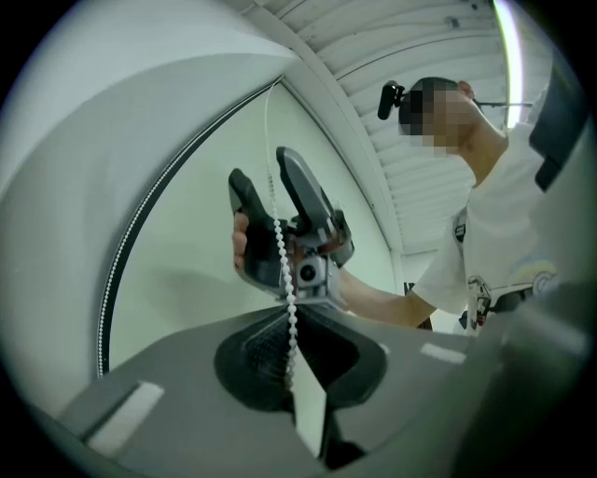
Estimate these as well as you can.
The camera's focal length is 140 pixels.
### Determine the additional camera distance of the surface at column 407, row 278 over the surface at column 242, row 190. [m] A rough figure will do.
Subtracting the depth of the surface at column 242, row 190 from that of the surface at column 407, row 278 gives 2.3 meters.

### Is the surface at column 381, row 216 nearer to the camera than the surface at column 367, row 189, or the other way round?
Looking at the surface at column 367, row 189 and the surface at column 381, row 216, the camera sits closer to the surface at column 367, row 189.

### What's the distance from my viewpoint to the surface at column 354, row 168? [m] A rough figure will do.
Measured from the camera, the surface at column 354, row 168 is 1.2 meters away.

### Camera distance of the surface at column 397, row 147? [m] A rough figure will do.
The camera sees the surface at column 397, row 147 at a depth of 1.1 meters.

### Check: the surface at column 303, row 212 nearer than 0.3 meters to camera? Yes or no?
Yes.

